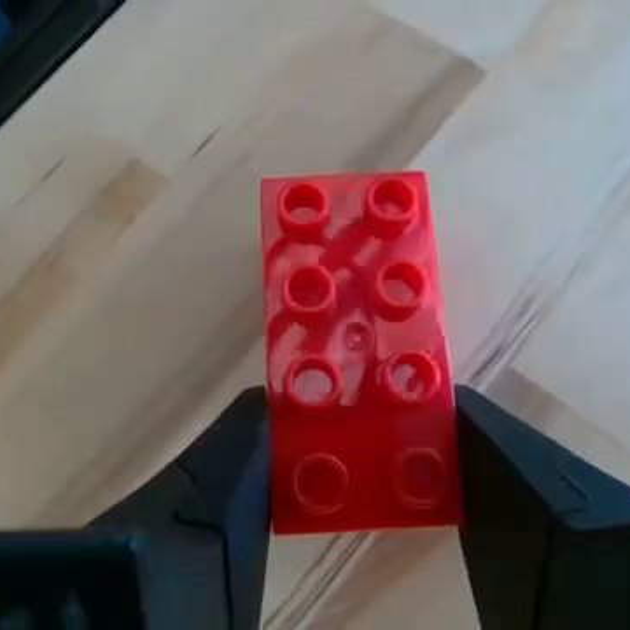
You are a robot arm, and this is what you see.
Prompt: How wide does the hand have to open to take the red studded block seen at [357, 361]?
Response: 0.030 m.

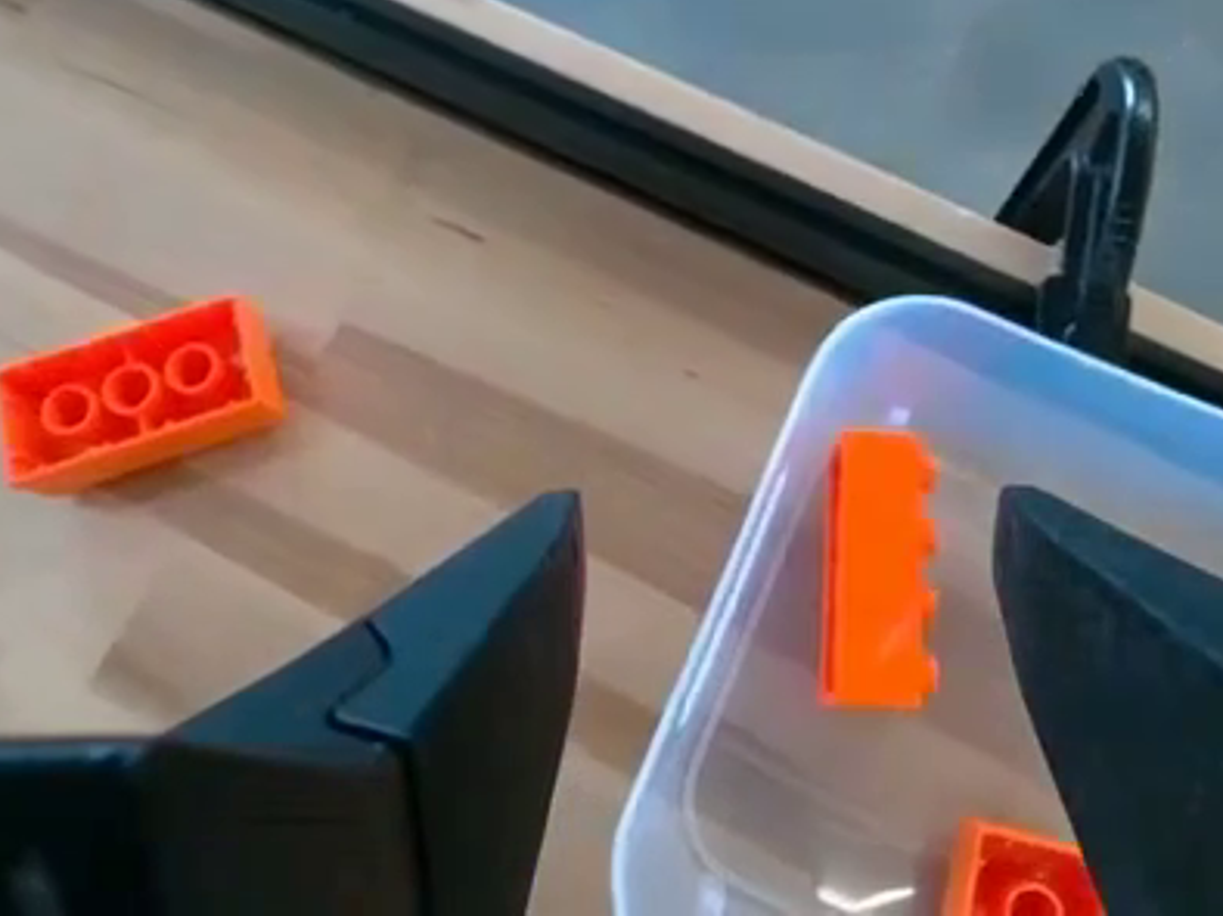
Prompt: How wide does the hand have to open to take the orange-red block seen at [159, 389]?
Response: 0.036 m.

